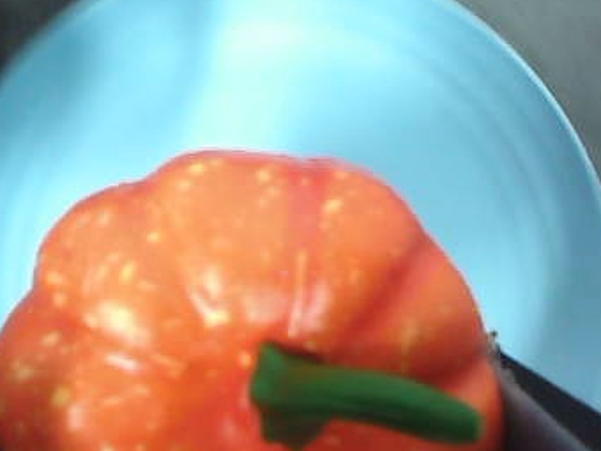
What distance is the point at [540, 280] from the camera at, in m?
0.258m
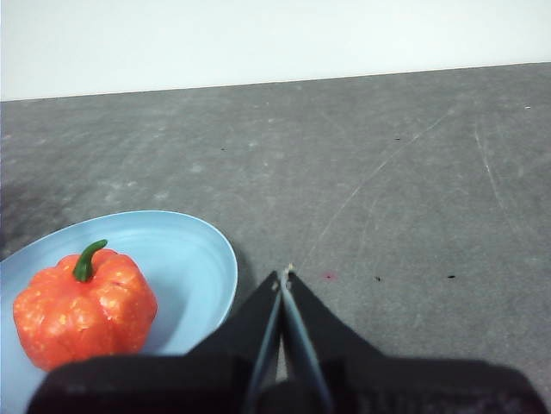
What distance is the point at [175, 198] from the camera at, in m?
0.413m
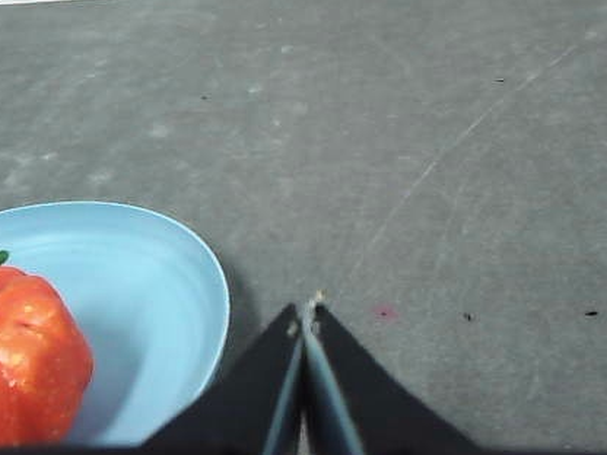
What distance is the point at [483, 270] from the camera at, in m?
0.315m
